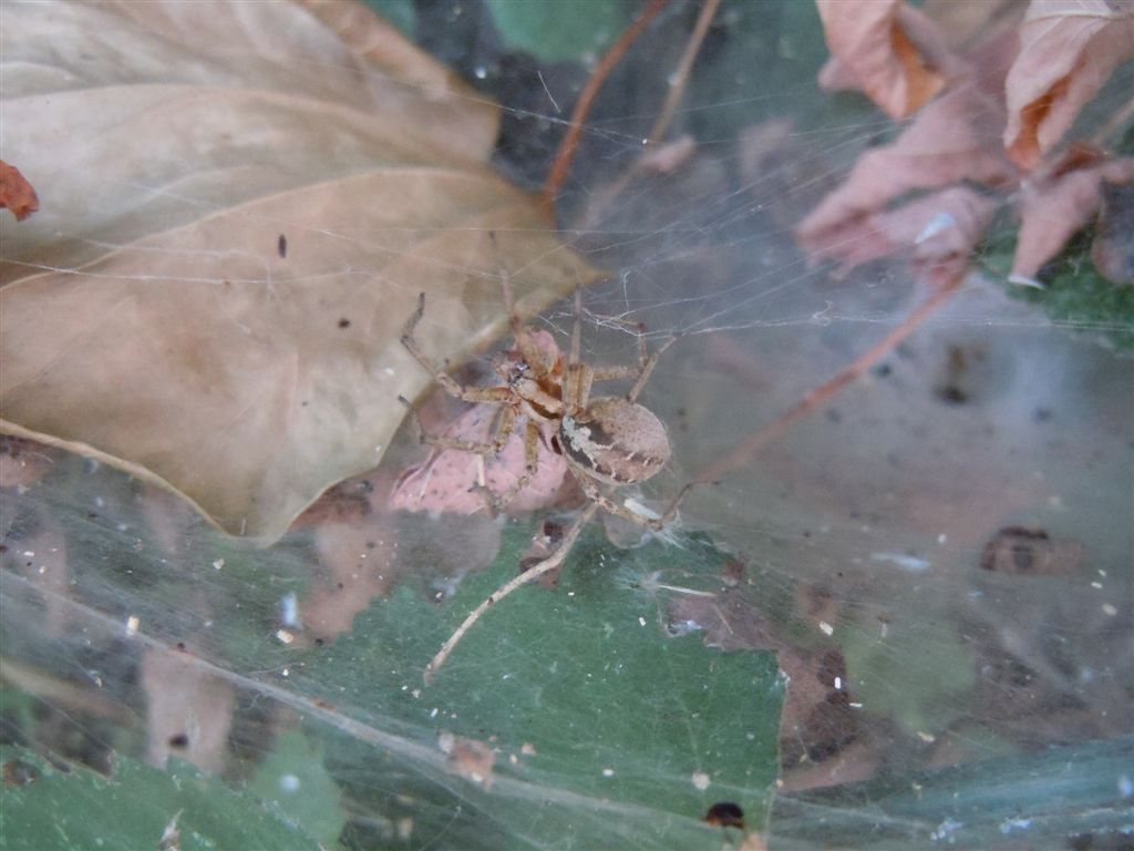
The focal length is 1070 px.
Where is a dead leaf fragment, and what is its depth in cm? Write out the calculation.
Pixel: (911, 171)
Edges: (812, 252), (998, 121)
Size in pixels = √((998 − 812)² + (252 − 121)²) = 228 px
True size ≈ 2.2 cm
Depth = focal length × true size / size in pixels = 1070 × 2.2 / 228 = 10.3 cm
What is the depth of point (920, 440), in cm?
11.0
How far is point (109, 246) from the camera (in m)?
0.09
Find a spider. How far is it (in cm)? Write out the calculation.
Pixel: (571, 424)
Edges: (493, 237), (565, 557)
Size in pixels = √((565 − 493)² + (557 − 237)²) = 328 px
True size ≈ 3.1 cm
Depth = focal length × true size / size in pixels = 1070 × 3.1 / 328 = 10.1 cm
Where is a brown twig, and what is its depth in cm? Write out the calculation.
Pixel: (834, 385)
Edges: (704, 478), (962, 280)
Size in pixels = √((962 − 704)² + (478 − 280)²) = 325 px
True size ≈ 3.3 cm
Depth = focal length × true size / size in pixels = 1070 × 3.3 / 325 = 10.9 cm
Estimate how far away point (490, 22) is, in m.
0.10
